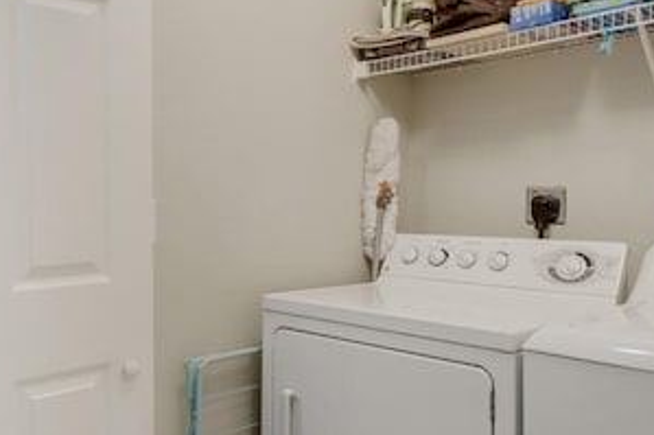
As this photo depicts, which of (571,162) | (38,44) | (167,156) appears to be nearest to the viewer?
(38,44)

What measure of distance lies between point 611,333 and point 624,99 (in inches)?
36.7

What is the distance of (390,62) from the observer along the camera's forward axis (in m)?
2.14

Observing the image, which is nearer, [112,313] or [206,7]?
[112,313]

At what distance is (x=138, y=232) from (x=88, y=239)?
13cm

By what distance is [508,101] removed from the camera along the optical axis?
2222 millimetres

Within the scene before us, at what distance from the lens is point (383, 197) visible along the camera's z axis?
220 cm

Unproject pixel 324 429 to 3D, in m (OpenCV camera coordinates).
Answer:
(-0.01, 0.53, 1.63)

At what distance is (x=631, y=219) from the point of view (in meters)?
1.97

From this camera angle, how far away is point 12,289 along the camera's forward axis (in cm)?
122

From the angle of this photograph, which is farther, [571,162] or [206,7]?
[571,162]

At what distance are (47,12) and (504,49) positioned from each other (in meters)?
1.25

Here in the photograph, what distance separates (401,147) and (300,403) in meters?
1.04

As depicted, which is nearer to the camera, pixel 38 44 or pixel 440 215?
pixel 38 44

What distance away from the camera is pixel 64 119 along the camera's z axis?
1309 mm

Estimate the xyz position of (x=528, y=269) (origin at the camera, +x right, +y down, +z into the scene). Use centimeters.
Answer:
(51, 14, 181)

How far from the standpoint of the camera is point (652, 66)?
70.8 inches

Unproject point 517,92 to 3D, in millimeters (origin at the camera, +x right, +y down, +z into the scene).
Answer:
(580, -392, 2204)

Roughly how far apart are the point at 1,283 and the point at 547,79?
1690 millimetres

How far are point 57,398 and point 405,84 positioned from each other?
1.62 meters

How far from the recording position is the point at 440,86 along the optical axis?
7.77 feet

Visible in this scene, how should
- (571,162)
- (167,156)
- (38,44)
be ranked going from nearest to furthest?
(38,44)
(167,156)
(571,162)

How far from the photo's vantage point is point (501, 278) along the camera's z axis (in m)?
1.85
